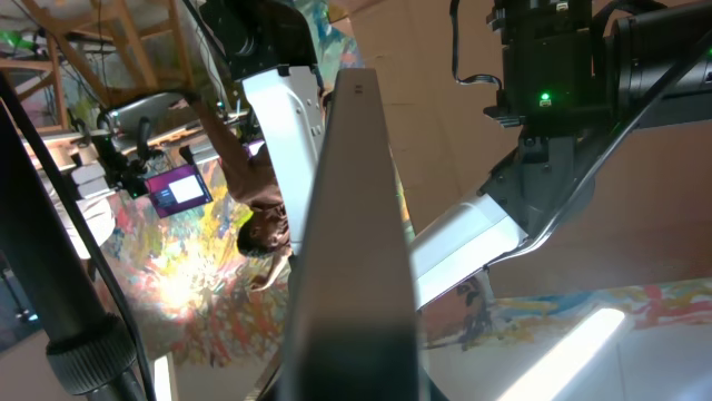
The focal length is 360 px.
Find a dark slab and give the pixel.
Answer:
(350, 223)

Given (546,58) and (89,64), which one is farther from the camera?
(89,64)

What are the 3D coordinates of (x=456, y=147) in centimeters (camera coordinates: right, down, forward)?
(23.8, -12.8, 85.8)

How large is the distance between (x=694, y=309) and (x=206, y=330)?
358.7cm

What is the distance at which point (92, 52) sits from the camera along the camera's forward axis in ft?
5.133

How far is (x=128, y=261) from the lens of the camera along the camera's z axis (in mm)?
3057

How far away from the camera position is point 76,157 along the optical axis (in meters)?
1.323

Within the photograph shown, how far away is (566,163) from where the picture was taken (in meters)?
0.238

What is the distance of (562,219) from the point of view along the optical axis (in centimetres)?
25.4

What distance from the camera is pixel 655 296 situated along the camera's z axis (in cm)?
229.0

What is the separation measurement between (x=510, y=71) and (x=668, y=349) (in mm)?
2850

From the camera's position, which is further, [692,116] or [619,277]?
[619,277]

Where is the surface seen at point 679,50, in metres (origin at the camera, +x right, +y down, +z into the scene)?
(0.188, -0.088, 0.208)

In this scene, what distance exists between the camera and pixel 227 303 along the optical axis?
3.022 metres

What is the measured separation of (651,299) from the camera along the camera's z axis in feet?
7.545

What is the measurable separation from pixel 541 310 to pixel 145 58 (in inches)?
110.41

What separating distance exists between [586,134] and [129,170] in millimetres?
1495

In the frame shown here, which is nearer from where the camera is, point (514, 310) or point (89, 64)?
point (89, 64)
